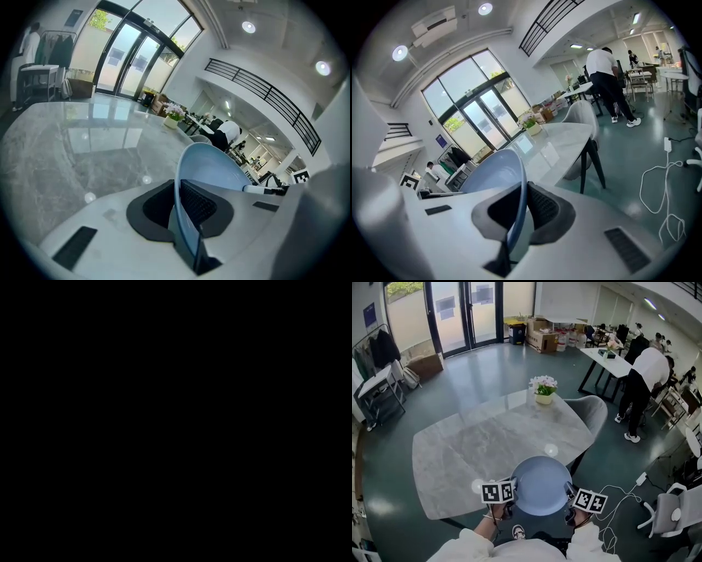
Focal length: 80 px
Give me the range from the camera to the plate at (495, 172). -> 17.4 cm
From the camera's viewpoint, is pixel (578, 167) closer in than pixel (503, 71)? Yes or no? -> Yes
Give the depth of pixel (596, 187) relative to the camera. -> 63.0 cm
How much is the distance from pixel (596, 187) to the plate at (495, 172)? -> 99.0 cm
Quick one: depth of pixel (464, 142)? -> 277.4 cm
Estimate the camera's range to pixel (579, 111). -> 61.0 cm
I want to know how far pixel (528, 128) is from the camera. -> 71.9 cm
